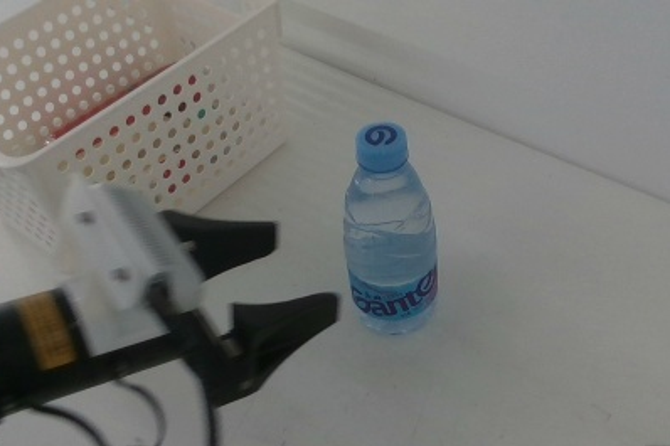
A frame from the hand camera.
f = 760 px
Give your best guess for how wide the bottle is. I need it in cm.
6.1 centimetres
Compute the depth of the bottle in camera coordinates. I need it in cm.
49.2 centimetres
